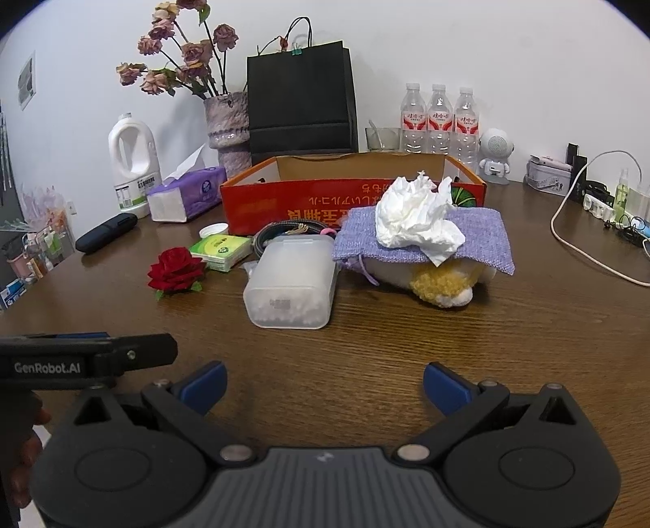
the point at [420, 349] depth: 203 millimetres.
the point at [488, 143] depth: 560 millimetres.
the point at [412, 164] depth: 501 millimetres.
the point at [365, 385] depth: 183 millimetres.
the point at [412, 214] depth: 207 millimetres.
